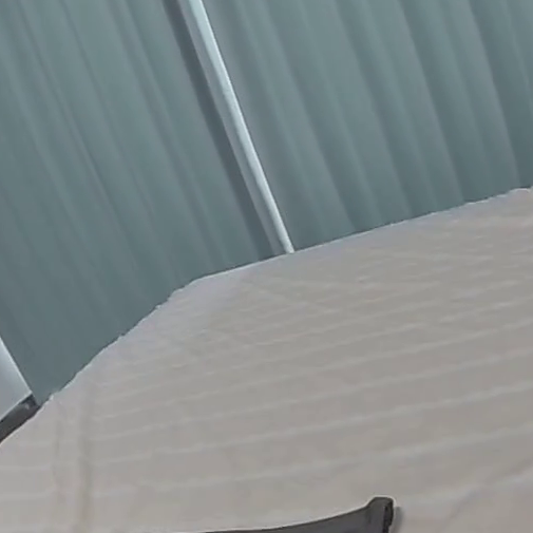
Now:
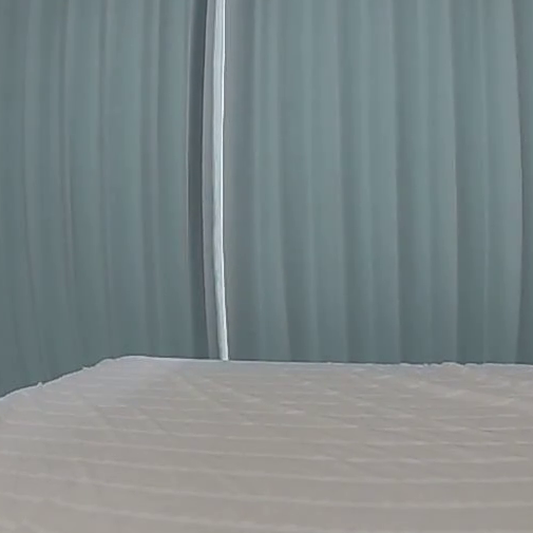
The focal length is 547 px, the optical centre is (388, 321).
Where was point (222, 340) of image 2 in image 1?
[281, 234]
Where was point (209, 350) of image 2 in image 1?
[272, 248]
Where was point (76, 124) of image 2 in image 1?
[64, 76]
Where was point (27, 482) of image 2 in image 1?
[134, 441]
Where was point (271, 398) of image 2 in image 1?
[345, 278]
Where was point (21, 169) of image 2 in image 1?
[29, 141]
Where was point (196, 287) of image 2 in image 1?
[239, 191]
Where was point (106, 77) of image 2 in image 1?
[74, 20]
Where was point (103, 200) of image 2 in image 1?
[119, 139]
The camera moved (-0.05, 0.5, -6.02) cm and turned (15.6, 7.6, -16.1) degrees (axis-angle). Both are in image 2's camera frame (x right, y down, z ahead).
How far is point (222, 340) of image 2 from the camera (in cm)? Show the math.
Match in image 1: (281, 234)
Lens distortion: small
With the camera's turn undone = (281, 234) rotated by (-15.6, -7.6, 16.1) degrees = (214, 345)
Shift in x = 214 - 222 = -8 px, too small to triangulate
Depth by eye ≈ 196.7 cm
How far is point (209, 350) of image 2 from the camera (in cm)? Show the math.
Match in image 1: (272, 248)
Lens distortion: too large to triangulate
Depth by eye ≈ 197.2 cm
